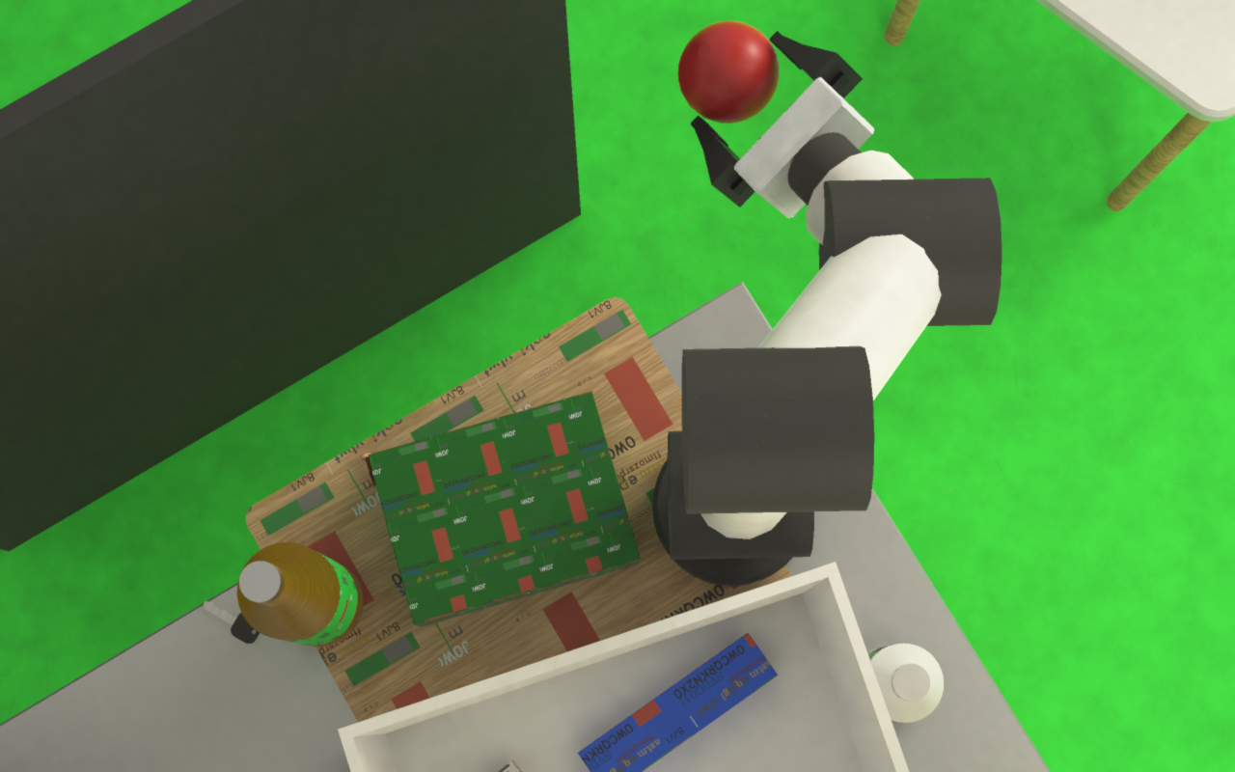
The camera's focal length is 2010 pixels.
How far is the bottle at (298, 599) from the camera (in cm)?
154.5
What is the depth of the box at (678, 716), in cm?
169.5
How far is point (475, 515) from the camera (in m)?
1.71
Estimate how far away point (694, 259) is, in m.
2.73
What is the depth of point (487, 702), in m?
1.74
